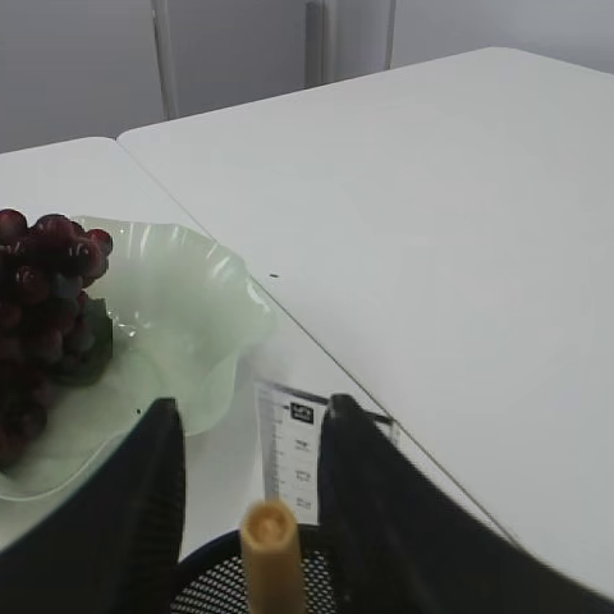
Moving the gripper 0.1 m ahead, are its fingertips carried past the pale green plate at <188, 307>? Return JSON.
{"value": false}
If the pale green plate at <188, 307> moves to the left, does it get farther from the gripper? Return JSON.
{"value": true}
